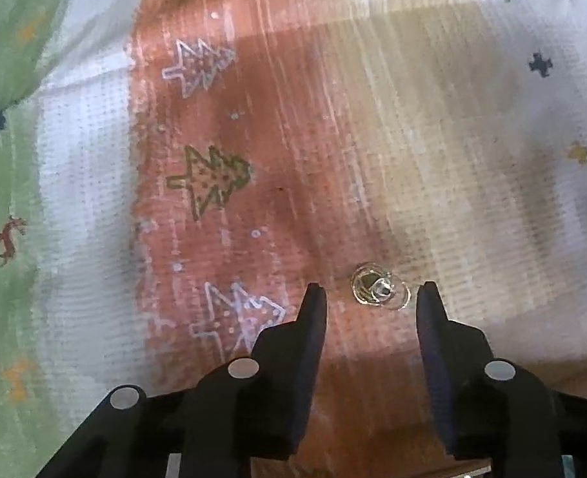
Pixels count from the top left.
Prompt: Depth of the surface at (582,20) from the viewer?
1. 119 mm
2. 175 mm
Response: 2. 175 mm

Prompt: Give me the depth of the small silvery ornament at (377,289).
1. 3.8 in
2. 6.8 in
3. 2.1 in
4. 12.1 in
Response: 2. 6.8 in

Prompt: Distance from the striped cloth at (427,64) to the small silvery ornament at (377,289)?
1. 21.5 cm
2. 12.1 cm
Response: 2. 12.1 cm

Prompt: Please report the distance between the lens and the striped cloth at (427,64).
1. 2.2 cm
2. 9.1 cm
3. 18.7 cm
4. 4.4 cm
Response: 3. 18.7 cm

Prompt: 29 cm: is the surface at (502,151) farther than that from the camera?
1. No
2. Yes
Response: 1. No

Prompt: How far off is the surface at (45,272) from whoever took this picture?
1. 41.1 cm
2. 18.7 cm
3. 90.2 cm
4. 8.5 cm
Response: 2. 18.7 cm

